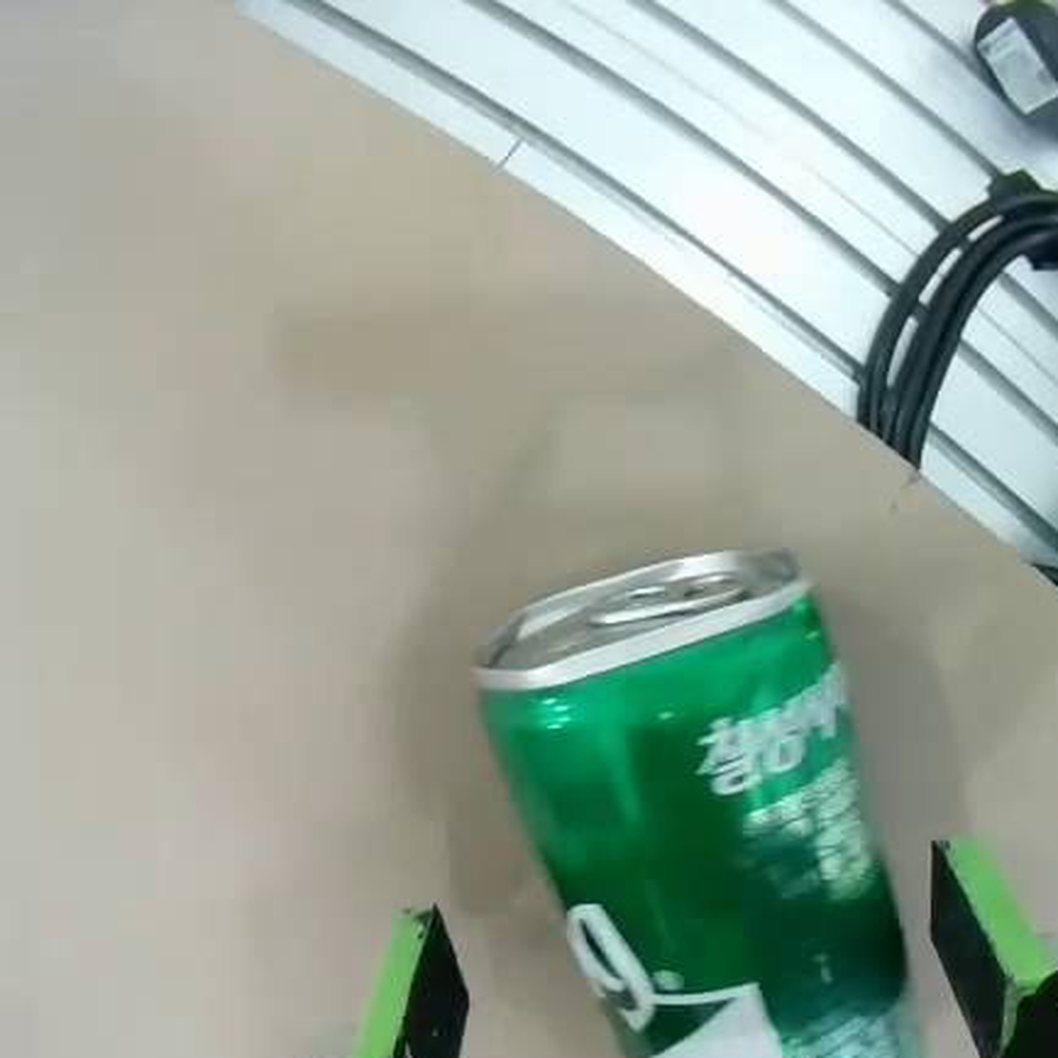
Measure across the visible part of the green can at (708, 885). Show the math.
Real span ~ 4.0 cm
Edges: (566, 918), (877, 846)
Apparent span = sqrt((877 - 566)**2 + (918 - 846)**2) = 319 px
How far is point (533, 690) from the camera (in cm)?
9.6
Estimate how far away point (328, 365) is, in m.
0.122
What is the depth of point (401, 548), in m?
0.128
